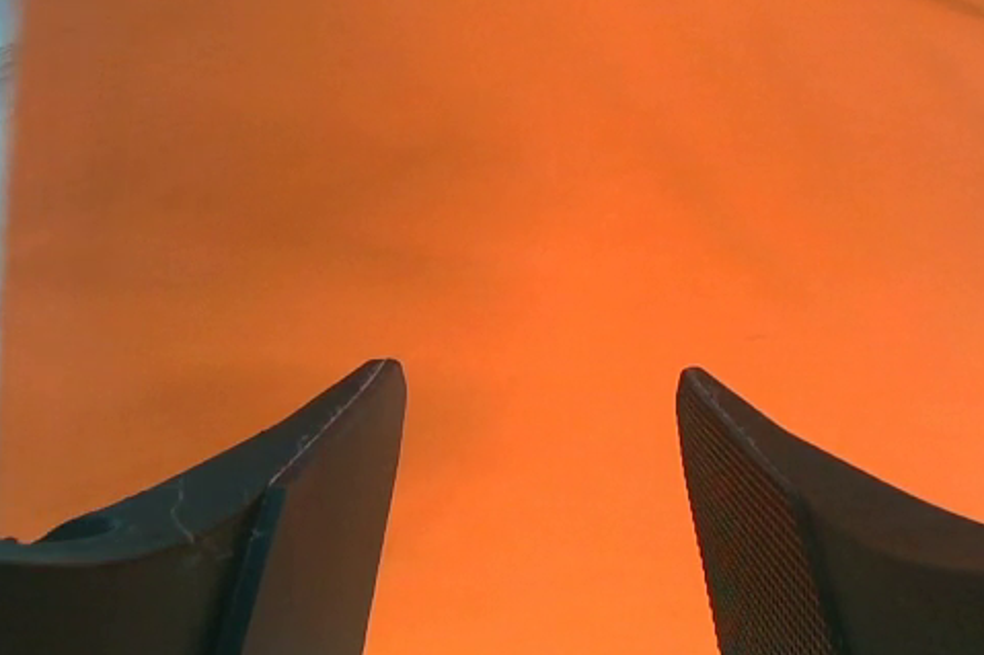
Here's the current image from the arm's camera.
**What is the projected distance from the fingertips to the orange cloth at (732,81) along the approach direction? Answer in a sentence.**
Measured along the approach axis, the fingertips are short of the orange cloth at (732,81) by 10.0 centimeters.

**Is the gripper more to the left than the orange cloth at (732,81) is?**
Yes.

